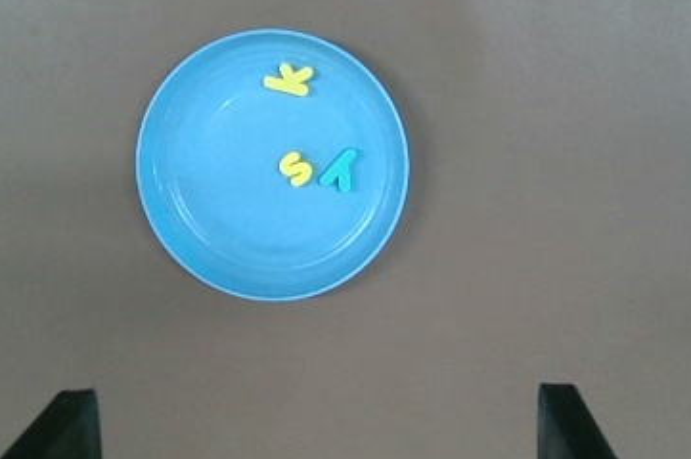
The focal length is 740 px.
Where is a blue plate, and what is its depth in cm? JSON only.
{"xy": [263, 238], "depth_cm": 56.1}
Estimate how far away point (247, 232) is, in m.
0.561
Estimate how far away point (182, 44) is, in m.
0.556
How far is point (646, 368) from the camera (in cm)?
56.7
